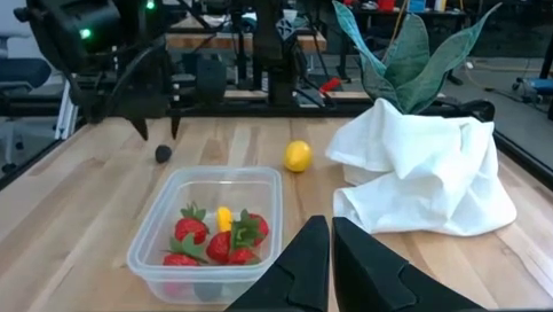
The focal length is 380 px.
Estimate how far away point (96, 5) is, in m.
0.339
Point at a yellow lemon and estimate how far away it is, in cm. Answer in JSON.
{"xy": [297, 155], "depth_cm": 51.0}
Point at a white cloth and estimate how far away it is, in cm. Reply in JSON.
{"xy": [425, 177], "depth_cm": 38.5}
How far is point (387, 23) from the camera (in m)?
4.148
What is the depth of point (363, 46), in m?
0.445
